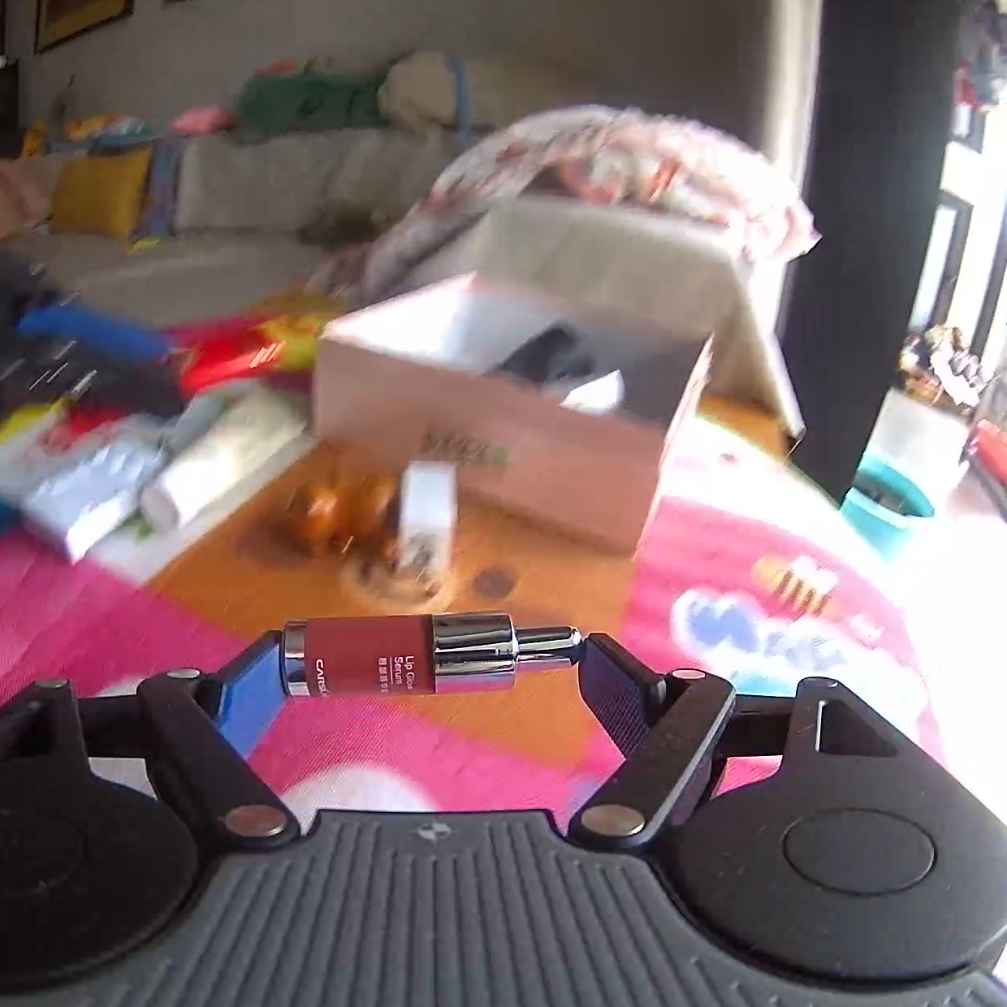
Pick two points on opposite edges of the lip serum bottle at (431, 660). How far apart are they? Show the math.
Real size ≈ 1.7 cm
Edges: (430, 616), (433, 693)
Size in the image = √((433 - 430)² + (693 - 616)²) = 77 px
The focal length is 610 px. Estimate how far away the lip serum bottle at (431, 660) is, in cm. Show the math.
Depth = focal length × real size / size in the image = 610 × 1.7 / 77 = 13.5 cm
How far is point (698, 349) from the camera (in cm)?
39.5
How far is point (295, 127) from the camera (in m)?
1.148
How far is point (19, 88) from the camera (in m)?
1.679
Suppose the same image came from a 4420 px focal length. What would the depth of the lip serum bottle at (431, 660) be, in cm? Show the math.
Depth = focal length × real size / size in the image = 4420 × 1.7 / 77 = 97.6 cm
